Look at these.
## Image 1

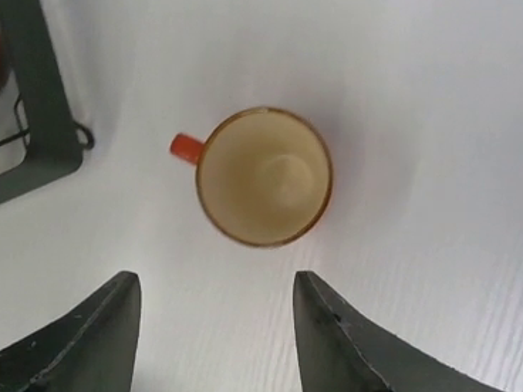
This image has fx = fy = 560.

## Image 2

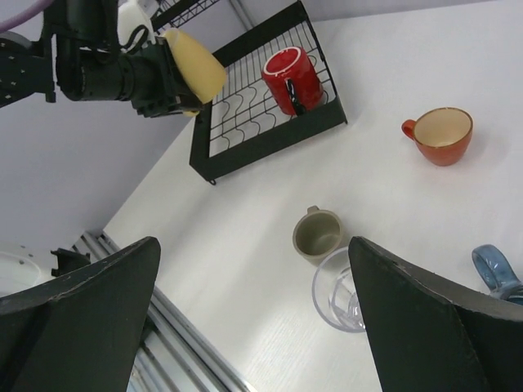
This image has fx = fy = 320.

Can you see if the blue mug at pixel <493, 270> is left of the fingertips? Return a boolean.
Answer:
false
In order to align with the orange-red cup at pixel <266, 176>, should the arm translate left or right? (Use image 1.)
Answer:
Looks like right.
